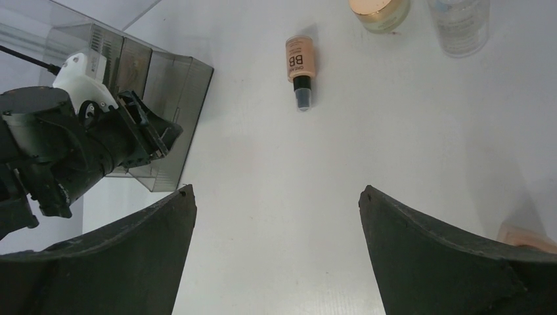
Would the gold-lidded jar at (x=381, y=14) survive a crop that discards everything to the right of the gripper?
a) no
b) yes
a
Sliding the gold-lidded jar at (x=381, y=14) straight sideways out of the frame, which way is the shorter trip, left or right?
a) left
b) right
b
